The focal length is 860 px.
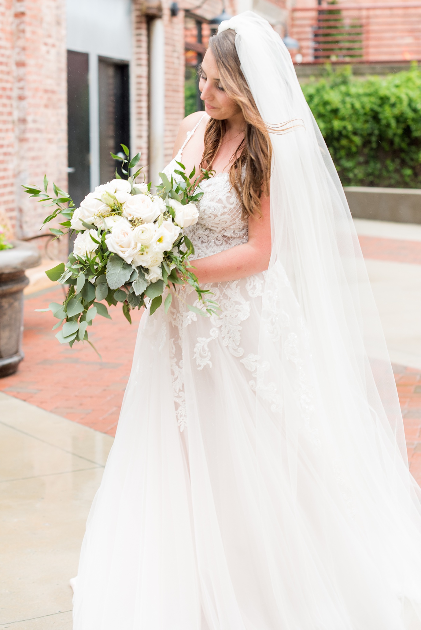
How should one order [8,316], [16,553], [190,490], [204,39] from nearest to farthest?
[190,490]
[16,553]
[8,316]
[204,39]

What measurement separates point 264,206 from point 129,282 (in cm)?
54

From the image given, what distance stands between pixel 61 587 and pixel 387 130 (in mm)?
15415

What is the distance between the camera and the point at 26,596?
313 cm

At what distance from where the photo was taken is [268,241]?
2.76m

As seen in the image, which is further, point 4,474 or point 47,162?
point 47,162

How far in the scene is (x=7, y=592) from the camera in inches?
124

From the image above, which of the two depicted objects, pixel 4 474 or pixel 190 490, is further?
pixel 4 474

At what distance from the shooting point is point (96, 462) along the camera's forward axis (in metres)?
4.53

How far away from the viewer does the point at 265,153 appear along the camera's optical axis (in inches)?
106

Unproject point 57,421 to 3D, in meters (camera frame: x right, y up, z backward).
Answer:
(-0.91, -0.64, -5.16)

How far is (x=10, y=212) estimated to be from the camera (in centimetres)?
954

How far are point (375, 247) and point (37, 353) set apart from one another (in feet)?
23.3

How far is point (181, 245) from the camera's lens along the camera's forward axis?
8.46ft

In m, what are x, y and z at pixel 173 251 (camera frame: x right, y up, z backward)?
(-0.11, 0.19, -2.53)

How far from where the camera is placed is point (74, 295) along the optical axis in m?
2.57

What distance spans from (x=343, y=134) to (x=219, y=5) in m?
3.53

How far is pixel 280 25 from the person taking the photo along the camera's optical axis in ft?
67.7

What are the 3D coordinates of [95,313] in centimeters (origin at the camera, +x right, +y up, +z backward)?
(-33, 0, -249)

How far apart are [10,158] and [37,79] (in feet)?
3.38

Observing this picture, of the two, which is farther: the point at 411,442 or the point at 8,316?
the point at 8,316

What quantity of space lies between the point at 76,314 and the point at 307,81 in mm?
18614

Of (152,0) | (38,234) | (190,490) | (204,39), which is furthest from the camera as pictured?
(204,39)
